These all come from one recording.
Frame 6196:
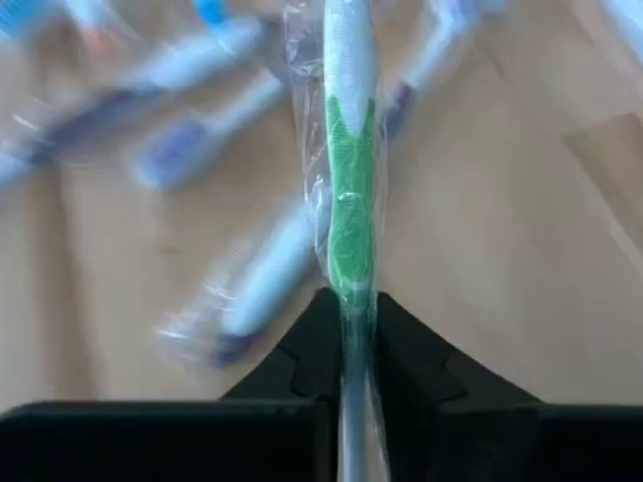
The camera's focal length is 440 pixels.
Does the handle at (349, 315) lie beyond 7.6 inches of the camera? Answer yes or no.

No.

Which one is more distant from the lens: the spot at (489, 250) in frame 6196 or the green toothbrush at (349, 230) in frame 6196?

The spot at (489, 250) in frame 6196.

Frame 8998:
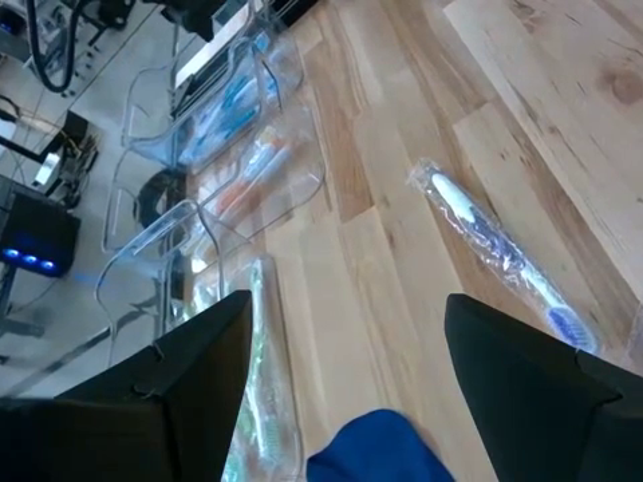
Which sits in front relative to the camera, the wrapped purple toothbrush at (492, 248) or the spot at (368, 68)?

The wrapped purple toothbrush at (492, 248).

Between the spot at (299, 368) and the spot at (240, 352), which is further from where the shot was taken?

The spot at (299, 368).

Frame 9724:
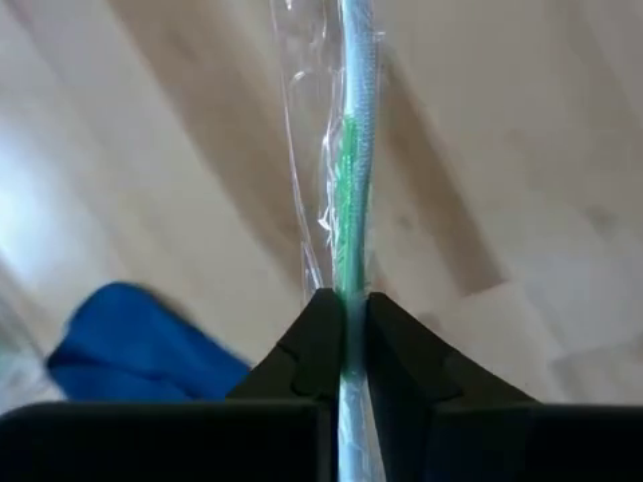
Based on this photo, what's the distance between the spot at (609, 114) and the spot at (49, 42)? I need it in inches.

~9.0 inches.

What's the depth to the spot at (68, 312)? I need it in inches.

~9.5 inches.

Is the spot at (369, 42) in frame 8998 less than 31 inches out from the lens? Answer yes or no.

Yes.

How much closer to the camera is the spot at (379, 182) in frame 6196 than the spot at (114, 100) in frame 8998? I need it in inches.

161.6 inches.

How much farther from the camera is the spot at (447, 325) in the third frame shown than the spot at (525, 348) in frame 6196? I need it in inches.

2.2 inches.

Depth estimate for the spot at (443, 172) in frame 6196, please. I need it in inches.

~6.2 inches.

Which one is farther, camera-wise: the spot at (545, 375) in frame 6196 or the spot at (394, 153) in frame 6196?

The spot at (394, 153) in frame 6196.

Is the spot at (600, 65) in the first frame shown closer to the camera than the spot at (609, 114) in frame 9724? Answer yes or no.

No.

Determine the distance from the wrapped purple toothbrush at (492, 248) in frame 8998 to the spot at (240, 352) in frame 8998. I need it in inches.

~10.3 inches.

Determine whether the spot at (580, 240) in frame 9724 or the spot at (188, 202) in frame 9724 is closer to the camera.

The spot at (580, 240) in frame 9724.

